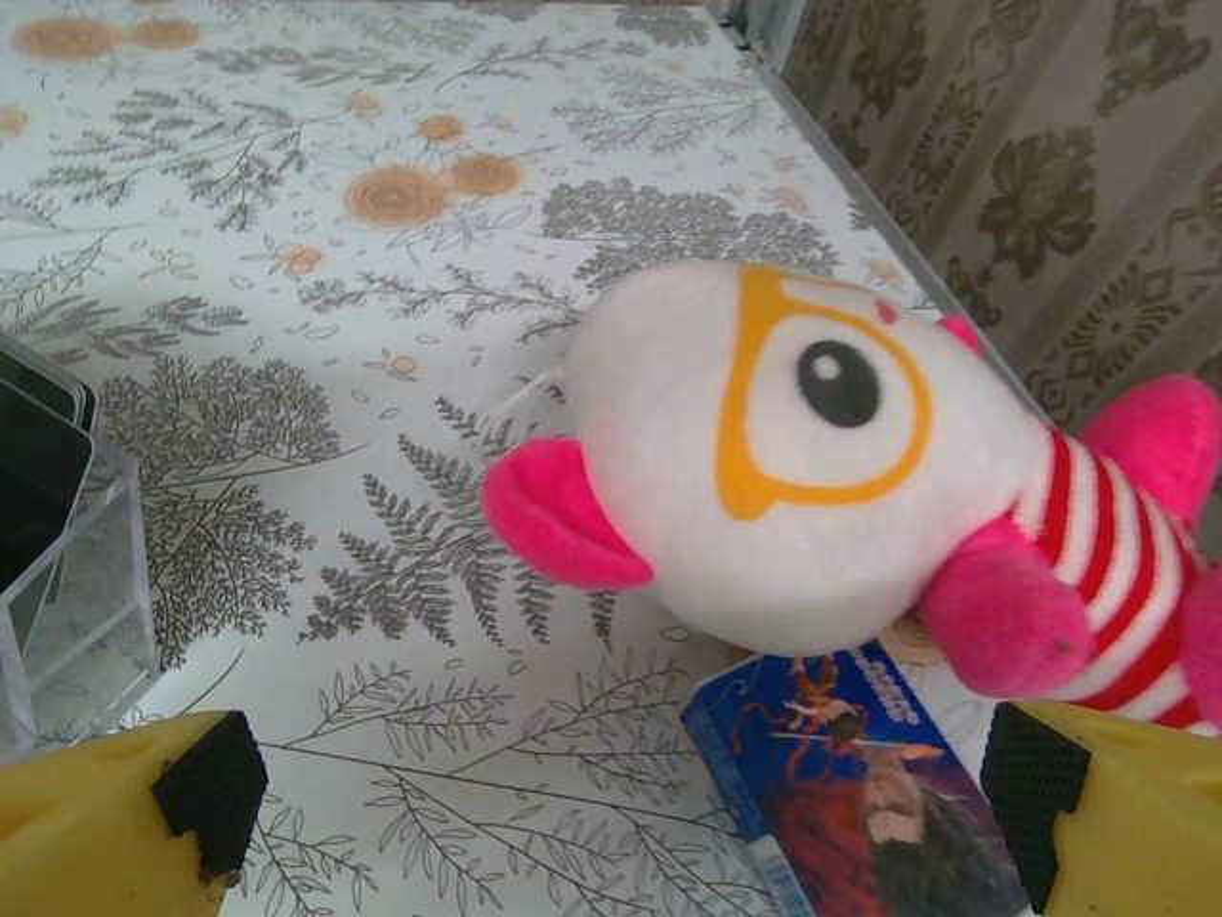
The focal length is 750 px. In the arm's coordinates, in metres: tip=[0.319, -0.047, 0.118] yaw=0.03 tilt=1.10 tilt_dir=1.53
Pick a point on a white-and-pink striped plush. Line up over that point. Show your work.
White-and-pink striped plush: at (804, 459)
Where the gripper would land: (560, 875)
Error right in the image ≈ 0.040 m
Error up in the image ≈ 0.063 m
Image right, in the arm's axes = (cos(yaw), sin(yaw)) = (cos(0.03), sin(0.03)) = (1.000, 0.030)
Image up, in the arm's axes = (-sin(yaw), cos(yaw)) = (-0.030, 1.000)
Move = error right × image right + error up × image up = 0.040 × (1.000, 0.030) + 0.063 × (-0.030, 1.000) = (0.038, 0.064) m
New position = tip + move = (0.319, -0.047) + (0.038, 0.064) = (0.357, 0.017) m
Distance to move = √(0.038² + 0.064²) = 0.074 m
Lined up to begin with (within 0.02 m)? 0.074 ≥ 0.02, so no
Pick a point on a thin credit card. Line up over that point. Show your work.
Thin credit card: at (862, 812)
Where the gripper would land: (560, 875)
Error right in the image ≈ 0.065 m
Error up in the image ≈ 0.009 m
Image right, in the arm's axes = (cos(yaw), sin(yaw)) = (cos(0.03), sin(0.03)) = (1.000, 0.030)
Image up, in the arm's axes = (-sin(yaw), cos(yaw)) = (-0.030, 1.000)
Move = error right × image right + error up × image up = 0.065 × (1.000, 0.030) + 0.009 × (-0.030, 1.000) = (0.065, 0.011) m
New position = tip + move = (0.319, -0.047) + (0.065, 0.011) = (0.384, -0.036) m
Distance to move = √(0.065² + 0.011²) = 0.066 m
Lined up to begin with (within 0.02 m)? 0.066 ≥ 0.02, so no
